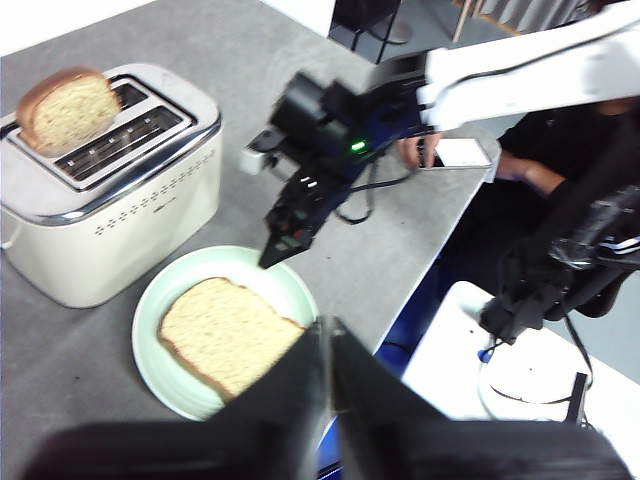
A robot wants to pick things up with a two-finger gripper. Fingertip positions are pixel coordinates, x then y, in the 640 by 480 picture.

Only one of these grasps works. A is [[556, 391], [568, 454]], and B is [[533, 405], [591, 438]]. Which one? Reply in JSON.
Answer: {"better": "B", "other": "finger_hits_object"}

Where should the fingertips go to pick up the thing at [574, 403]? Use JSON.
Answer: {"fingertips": [[551, 394], [585, 413]]}

